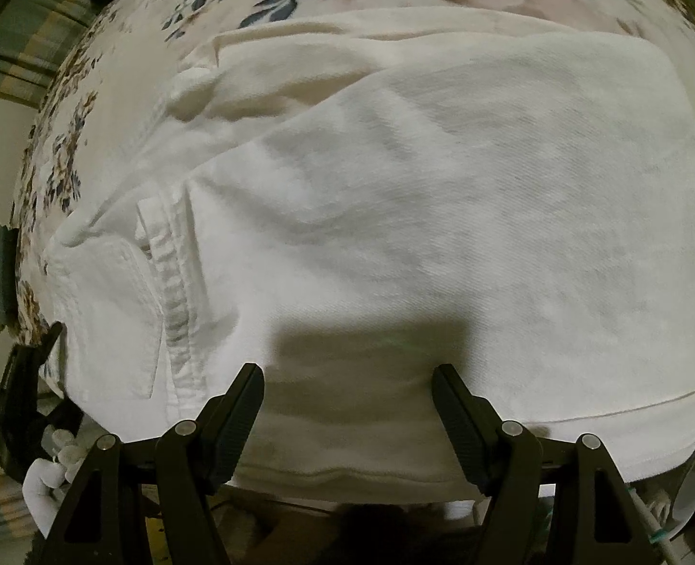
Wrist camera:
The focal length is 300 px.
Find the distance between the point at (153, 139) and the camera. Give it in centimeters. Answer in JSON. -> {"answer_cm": 12.6}
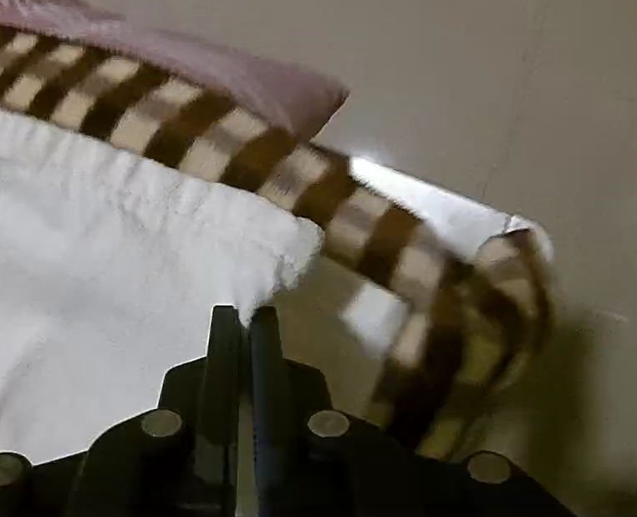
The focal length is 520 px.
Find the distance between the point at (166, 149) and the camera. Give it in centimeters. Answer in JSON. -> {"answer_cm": 15.2}
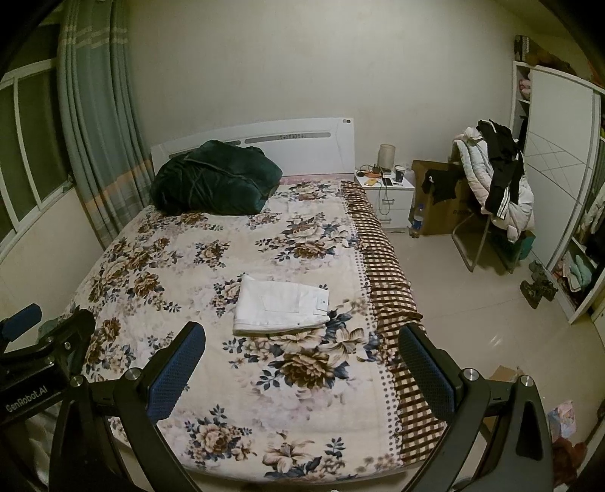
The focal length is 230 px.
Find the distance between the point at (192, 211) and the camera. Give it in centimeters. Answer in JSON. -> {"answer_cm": 132.8}
